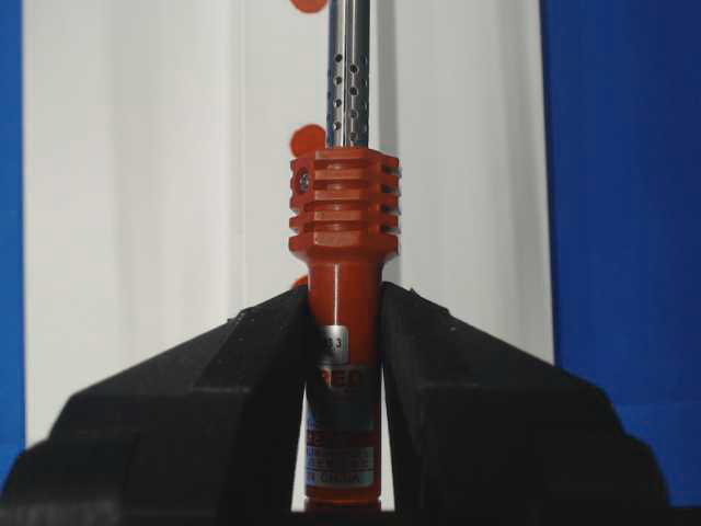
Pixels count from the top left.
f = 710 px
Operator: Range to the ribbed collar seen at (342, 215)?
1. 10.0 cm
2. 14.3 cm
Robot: 2. 14.3 cm
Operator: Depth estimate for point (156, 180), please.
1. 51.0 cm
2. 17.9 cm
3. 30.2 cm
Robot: 3. 30.2 cm
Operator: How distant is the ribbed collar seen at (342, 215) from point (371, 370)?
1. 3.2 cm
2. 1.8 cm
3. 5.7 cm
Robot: 1. 3.2 cm
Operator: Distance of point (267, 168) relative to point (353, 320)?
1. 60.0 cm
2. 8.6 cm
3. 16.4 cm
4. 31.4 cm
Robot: 3. 16.4 cm
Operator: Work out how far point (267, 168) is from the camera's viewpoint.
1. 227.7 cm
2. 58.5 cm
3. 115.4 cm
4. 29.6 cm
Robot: 4. 29.6 cm
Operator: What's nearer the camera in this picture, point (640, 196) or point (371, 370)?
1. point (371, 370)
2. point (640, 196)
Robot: 1. point (371, 370)
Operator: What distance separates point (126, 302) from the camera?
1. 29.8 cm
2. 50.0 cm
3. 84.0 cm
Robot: 1. 29.8 cm
